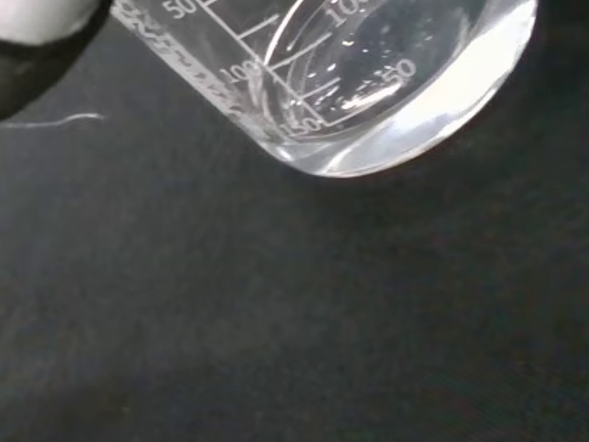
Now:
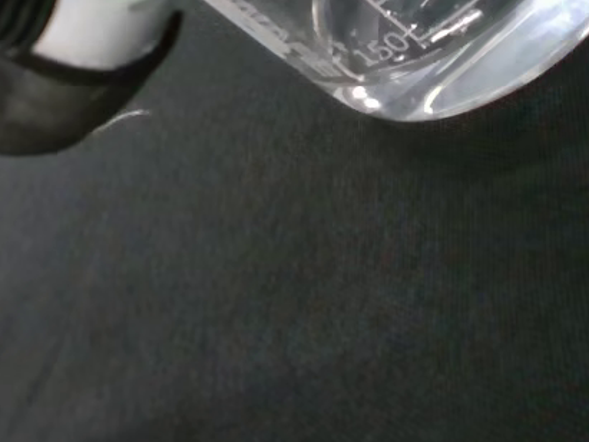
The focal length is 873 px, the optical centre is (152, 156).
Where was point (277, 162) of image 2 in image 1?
[210, 187]
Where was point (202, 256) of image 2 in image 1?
[142, 255]
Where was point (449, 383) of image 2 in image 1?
[320, 381]
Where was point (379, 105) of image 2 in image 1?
[294, 159]
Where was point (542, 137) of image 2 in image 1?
[408, 206]
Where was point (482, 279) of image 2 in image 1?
[352, 307]
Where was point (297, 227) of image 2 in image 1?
[221, 244]
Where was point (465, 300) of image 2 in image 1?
[338, 321]
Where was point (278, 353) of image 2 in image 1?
[197, 343]
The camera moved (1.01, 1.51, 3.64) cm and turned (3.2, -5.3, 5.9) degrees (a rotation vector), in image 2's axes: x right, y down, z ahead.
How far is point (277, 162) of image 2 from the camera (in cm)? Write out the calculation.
Same point in image 1: (210, 187)
Lens distortion: small
Corrected for the turn = (210, 187) rotated by (-3.2, 5.3, -5.9) degrees = (298, 226)
Parallax in y = 226 - 162 = 64 px
Pixels from centre = 226 - 156 = 70 px
Depth = (focal length * move down - pixels from centre * move ahead) / parallax = (873 * 1.51 - 70 * 3.64) / 64 = (1318.23 - 254.8) / 64 = 1063.43 / 64 = 16.6 cm
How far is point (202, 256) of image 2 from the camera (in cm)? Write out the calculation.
Same point in image 1: (142, 255)
Lens distortion: small
Corrected for the turn = (142, 255) rotated by (-3.2, 5.3, -5.9) degrees = (236, 301)
Parallax in y = 301 - 256 = 45 px
Pixels from centre = 301 - 156 = 145 px
Depth = (focal length * move down - pixels from centre * move ahead) / parallax = (873 * 1.51 - 145 * 3.64) / 45 = (1318.23 - 527.8) / 45 = 790.43 / 45 = 17.6 cm
